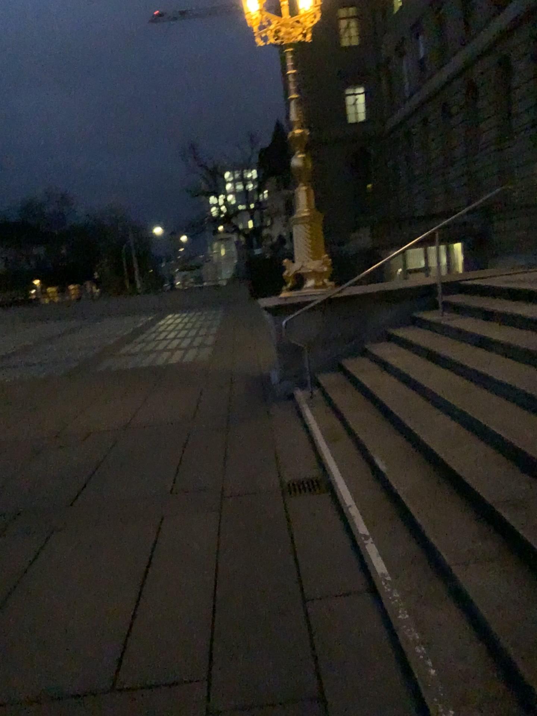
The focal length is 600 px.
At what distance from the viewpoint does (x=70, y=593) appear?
121 inches

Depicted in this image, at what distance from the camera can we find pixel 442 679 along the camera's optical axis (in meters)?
2.07

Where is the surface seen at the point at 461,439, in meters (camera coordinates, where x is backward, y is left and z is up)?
(-3.59, -1.17, -0.54)

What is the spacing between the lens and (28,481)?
15.5 feet

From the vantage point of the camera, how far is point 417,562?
9.25ft

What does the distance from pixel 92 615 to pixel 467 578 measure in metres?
1.74

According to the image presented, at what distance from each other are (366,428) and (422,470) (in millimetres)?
1154

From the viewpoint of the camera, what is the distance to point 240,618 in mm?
2740

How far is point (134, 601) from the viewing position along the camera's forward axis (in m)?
2.94

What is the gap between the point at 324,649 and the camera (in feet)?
8.10

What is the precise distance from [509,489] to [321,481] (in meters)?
1.62

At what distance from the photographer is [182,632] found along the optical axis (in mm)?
2672

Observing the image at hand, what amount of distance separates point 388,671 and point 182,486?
236 centimetres

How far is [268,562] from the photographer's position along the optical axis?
321cm

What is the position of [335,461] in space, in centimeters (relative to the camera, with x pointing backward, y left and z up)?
(-434, -50, -81)

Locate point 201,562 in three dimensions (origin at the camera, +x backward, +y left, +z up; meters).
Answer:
(-3.27, 0.36, -1.16)
